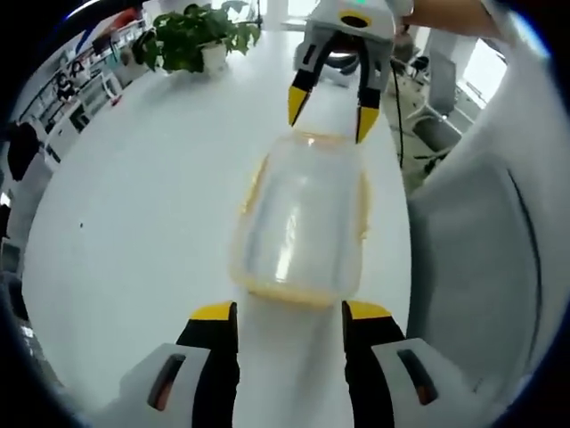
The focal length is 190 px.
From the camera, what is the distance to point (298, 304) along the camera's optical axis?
193 mm

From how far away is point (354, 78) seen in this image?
19.36 inches

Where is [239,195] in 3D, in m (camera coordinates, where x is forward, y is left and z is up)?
(0.252, 0.069, 0.026)

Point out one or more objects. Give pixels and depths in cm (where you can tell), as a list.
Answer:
- potted plant [197,37]
- lidded container [300,224]: 23.8 cm

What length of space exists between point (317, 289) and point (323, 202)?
0.377 ft

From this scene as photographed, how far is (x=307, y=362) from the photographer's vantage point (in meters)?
0.16

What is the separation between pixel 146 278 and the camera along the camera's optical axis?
0.612 ft

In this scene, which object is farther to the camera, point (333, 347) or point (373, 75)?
point (333, 347)

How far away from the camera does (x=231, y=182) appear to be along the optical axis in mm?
261

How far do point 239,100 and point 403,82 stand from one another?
3805mm

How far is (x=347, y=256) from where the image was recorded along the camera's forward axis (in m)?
0.22

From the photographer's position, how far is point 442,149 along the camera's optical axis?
2.576ft

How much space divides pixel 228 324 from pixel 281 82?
54.2cm

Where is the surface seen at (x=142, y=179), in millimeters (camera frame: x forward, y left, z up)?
(258, 261, 62)

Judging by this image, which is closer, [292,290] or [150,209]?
[292,290]

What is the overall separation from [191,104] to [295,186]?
363 mm

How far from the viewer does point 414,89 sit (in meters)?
2.35

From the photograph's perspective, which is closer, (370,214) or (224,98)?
(370,214)
